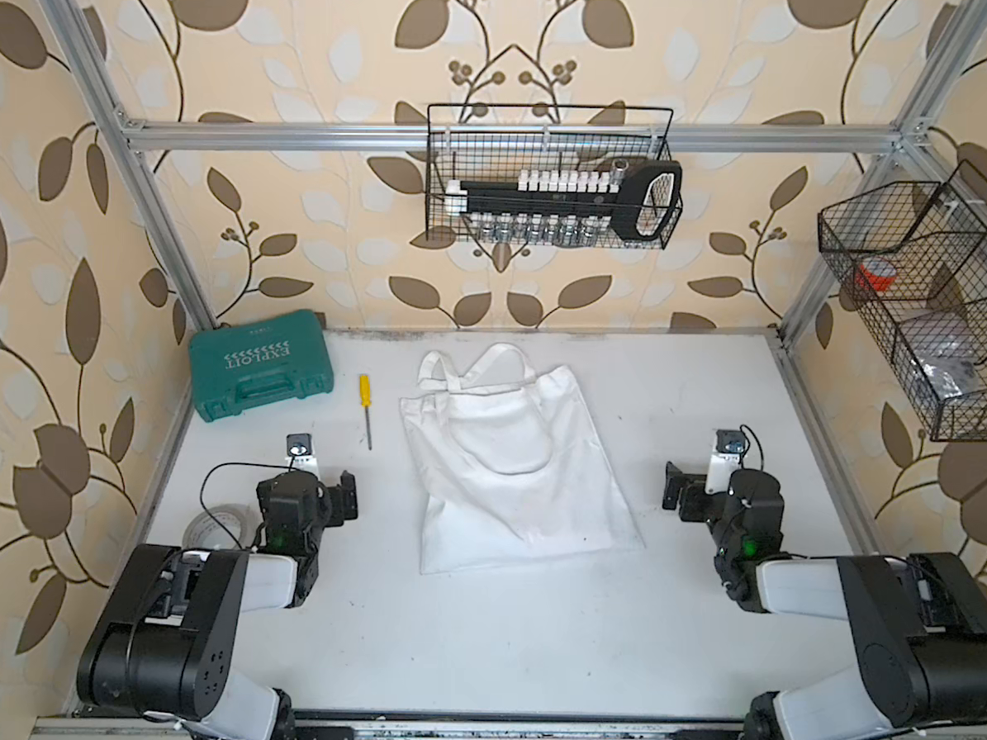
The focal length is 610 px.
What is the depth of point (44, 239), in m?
0.797
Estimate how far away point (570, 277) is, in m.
1.168
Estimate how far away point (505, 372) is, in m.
1.156
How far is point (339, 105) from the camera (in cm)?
91.6
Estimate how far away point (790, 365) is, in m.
1.228
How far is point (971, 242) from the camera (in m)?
0.783
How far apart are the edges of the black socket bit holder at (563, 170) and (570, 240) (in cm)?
10.2
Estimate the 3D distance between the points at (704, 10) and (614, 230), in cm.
30.0
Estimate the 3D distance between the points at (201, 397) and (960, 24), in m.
1.252
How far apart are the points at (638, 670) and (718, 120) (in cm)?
81.6
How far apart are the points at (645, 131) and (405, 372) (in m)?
0.577
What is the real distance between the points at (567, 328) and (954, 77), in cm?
69.0
